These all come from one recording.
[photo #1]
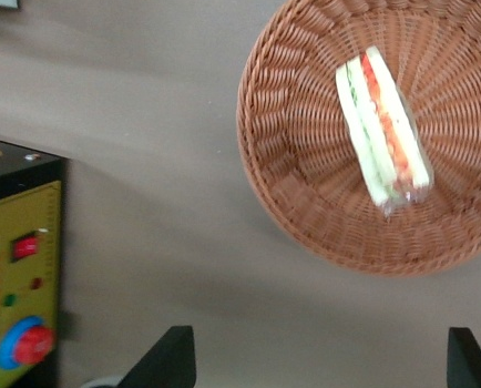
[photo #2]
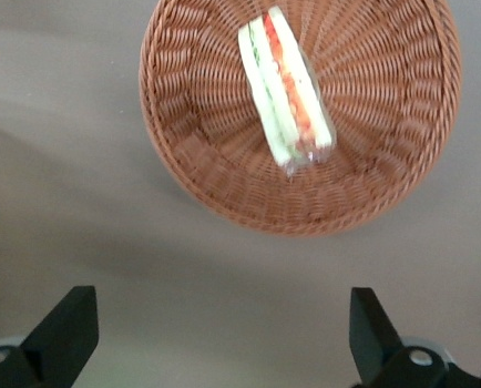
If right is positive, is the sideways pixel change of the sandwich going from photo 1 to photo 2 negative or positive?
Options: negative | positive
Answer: negative
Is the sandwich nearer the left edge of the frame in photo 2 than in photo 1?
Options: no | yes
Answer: yes
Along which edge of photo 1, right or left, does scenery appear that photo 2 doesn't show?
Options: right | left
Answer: left
